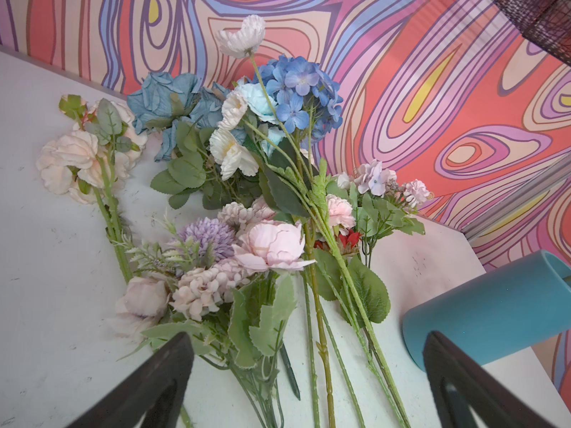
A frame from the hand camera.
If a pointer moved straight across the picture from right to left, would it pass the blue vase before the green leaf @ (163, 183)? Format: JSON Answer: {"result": "yes"}
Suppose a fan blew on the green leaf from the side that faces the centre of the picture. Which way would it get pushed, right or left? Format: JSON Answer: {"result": "left"}
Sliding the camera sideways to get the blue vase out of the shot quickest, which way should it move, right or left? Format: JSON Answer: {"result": "left"}
